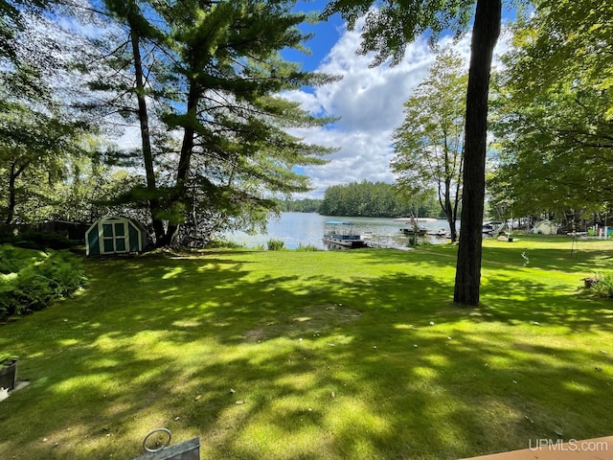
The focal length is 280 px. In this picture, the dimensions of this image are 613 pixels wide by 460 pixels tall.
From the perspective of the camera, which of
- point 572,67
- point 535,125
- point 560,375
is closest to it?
point 560,375

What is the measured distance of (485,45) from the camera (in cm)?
441

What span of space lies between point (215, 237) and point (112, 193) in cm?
545

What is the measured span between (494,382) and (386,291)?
11.9ft

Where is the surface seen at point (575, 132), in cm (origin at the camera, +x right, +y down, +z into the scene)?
(885, -320, 912)

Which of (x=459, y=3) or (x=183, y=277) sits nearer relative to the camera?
(x=459, y=3)

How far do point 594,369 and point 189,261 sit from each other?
951 centimetres

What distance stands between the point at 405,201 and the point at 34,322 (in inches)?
843

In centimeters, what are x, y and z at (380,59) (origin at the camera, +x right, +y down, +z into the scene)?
(146, -334, 543)

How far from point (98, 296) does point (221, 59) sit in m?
7.64

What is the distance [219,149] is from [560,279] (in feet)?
35.5

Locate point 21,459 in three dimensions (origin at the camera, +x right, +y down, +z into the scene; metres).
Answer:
(-1.78, 1.43, 1.73)

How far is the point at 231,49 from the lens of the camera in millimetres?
8719

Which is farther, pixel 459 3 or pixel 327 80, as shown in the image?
pixel 327 80

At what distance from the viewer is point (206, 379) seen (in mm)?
2600

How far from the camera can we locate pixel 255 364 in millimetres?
2871

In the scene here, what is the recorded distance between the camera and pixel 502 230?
105 ft

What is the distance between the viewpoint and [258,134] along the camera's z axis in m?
9.02

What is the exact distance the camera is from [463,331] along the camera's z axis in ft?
12.4

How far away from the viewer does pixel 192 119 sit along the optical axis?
7.40 metres

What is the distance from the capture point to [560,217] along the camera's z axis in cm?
3216

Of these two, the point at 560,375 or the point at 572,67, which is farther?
the point at 572,67

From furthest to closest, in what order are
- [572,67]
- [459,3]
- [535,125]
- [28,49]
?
[535,125] → [28,49] → [572,67] → [459,3]
